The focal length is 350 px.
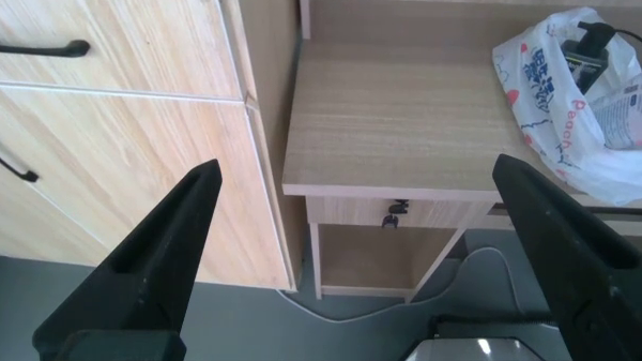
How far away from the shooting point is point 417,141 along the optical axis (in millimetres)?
510

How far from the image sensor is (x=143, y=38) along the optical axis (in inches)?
13.55

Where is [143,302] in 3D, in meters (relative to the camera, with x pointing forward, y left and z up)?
(0.077, 0.039, -0.027)

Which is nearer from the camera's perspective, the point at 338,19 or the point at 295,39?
the point at 295,39

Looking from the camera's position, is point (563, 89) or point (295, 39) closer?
point (563, 89)

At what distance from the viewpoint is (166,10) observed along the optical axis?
0.318m

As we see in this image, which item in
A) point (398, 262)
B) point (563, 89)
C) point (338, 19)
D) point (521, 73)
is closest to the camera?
point (563, 89)

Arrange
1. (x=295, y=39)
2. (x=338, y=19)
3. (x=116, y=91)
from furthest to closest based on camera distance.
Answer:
(x=338, y=19) > (x=295, y=39) > (x=116, y=91)

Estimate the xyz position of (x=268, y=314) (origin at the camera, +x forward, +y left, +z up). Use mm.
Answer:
(1028, 157, -388)

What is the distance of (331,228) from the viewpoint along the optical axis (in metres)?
1.050

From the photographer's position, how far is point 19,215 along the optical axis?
2.486ft

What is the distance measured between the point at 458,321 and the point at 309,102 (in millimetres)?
807

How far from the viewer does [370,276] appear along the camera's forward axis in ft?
3.197

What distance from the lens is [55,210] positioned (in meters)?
0.702

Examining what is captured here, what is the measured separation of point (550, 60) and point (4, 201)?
0.992 m

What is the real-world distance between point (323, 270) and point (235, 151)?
1.922 ft

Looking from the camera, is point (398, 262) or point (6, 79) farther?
point (398, 262)

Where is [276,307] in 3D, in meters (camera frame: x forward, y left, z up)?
(1.038, 0.133, -0.373)

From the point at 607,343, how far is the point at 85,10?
0.422m

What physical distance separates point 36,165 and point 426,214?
2.022 ft

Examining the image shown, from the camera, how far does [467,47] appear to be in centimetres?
63.7

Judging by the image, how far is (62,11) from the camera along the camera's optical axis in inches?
12.99

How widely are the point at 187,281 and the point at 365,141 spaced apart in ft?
1.401
